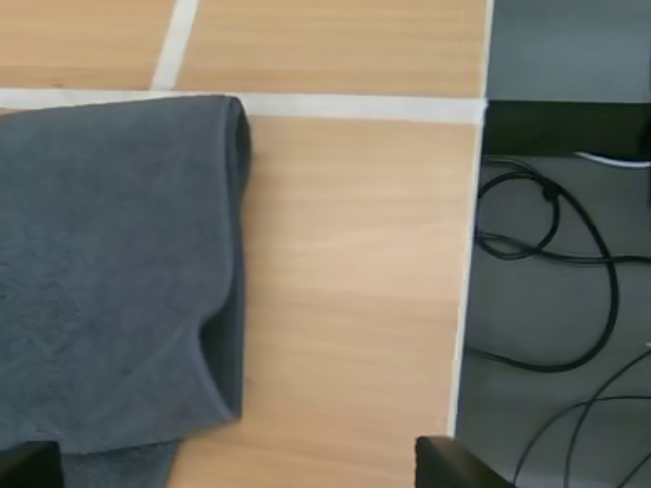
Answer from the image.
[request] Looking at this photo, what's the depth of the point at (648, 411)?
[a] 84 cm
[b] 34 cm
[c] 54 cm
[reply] a
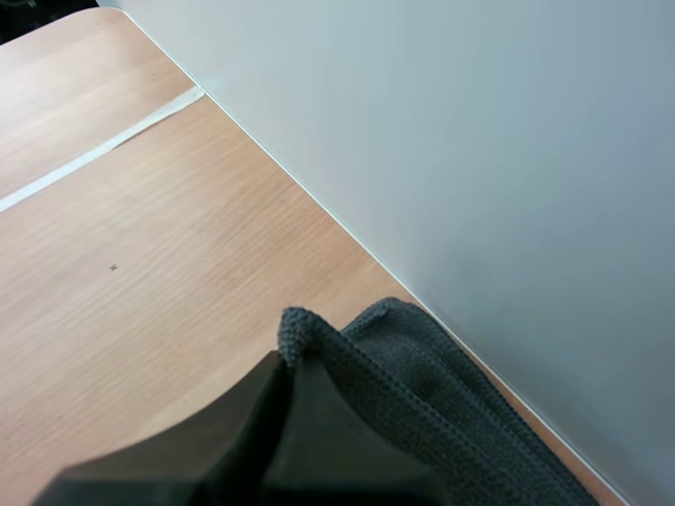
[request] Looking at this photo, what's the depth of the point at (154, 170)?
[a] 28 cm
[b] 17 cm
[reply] a
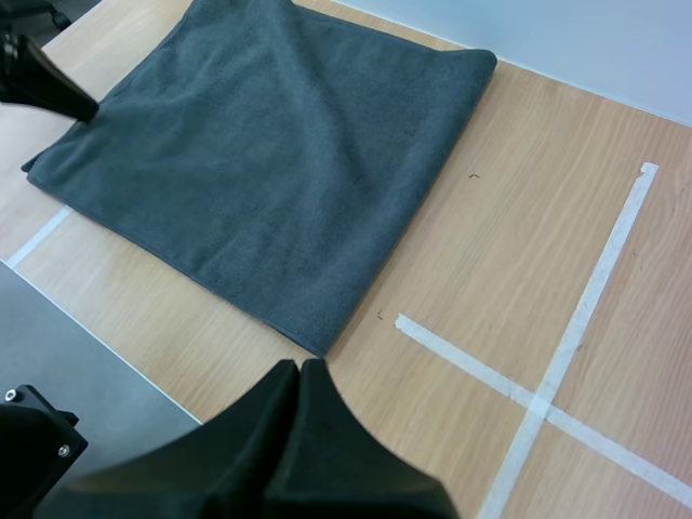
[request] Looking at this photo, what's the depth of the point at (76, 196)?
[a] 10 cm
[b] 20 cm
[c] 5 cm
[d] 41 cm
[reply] d
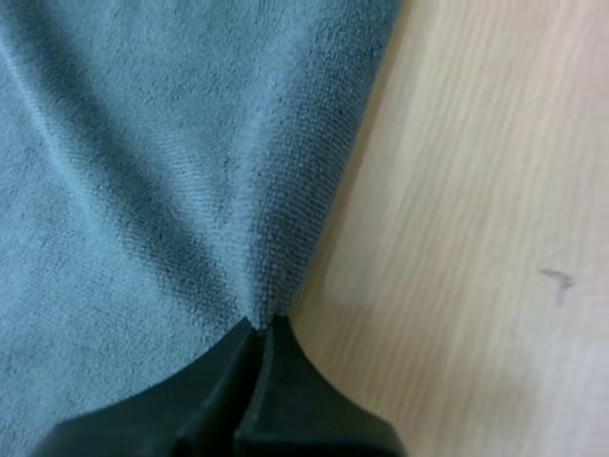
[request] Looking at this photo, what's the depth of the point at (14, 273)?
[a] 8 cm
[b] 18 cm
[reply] b
